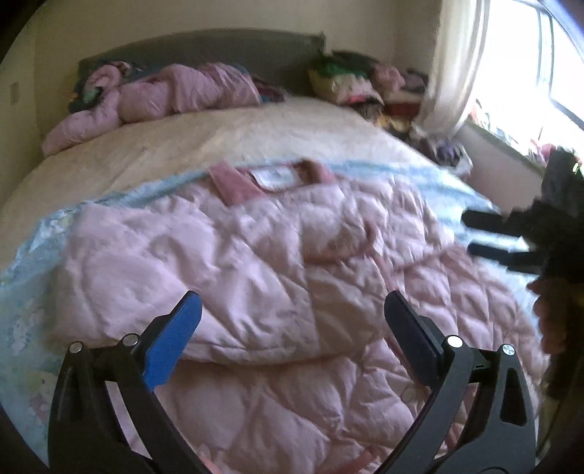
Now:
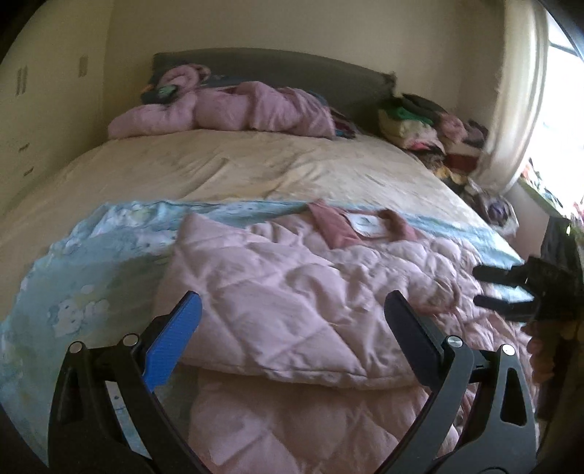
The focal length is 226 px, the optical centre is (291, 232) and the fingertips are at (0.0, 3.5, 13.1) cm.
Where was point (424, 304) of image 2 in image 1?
[323, 250]
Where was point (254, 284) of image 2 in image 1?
[120, 257]
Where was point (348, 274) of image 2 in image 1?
[223, 230]
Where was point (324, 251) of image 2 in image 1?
[217, 213]
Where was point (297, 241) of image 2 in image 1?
[193, 208]
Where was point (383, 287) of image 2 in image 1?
[264, 238]
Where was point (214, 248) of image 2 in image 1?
[91, 231]
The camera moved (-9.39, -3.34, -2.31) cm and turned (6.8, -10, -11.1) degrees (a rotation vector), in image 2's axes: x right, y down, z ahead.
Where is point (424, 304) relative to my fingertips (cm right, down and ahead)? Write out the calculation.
Same point in image 1: (323, 250)
Lens distortion: too large to triangulate
Estimated depth ≈ 21.9 cm
Right of the camera ≈ 15.4 cm
Down from the camera ≈ 8.4 cm
From the fingertips = (right, down, depth) - fingertips = (15.4, 8.4, 21.9) - (0.0, 3.5, 13.1) = (15.4, 4.9, 8.8) cm
Is that point where the fingertips would close? no
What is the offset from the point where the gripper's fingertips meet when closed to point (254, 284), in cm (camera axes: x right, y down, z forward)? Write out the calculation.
Same point in image 1: (120, 257)
Lens distortion: too large to triangulate
Estimated depth ≈ 19.8 cm
Right of the camera ≈ -3.4 cm
Down from the camera ≈ 4.7 cm
From the fingertips = (right, down, depth) - fingertips = (-3.4, 4.7, 19.8) - (0.0, 3.5, 13.1) = (-3.4, 1.2, 6.7) cm
Is that point where the fingertips would close? no
